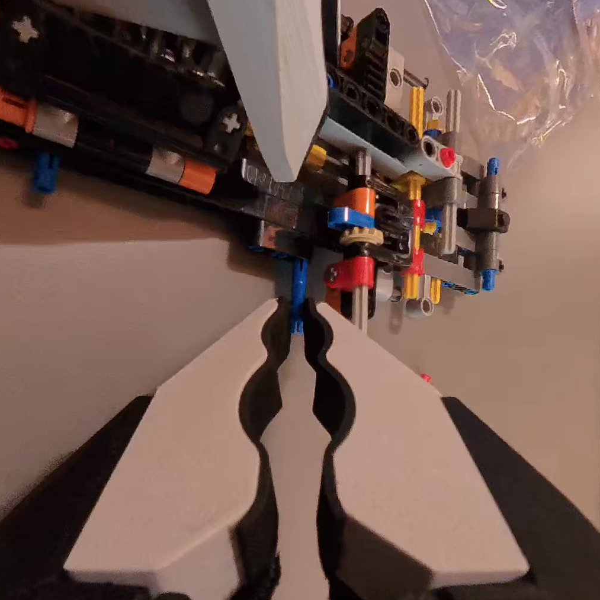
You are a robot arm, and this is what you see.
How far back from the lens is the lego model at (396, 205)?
I'd estimate 15.4 centimetres.
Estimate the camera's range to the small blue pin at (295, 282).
Maybe 15.3 centimetres.
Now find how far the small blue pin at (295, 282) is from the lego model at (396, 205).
Around 4.0 centimetres, point to point.
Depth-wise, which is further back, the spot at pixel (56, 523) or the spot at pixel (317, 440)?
I'd go with the spot at pixel (317, 440).
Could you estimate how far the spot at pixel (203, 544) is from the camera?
Depth: 6.3 centimetres.
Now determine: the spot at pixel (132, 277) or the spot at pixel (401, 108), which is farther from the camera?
The spot at pixel (401, 108) is further away.
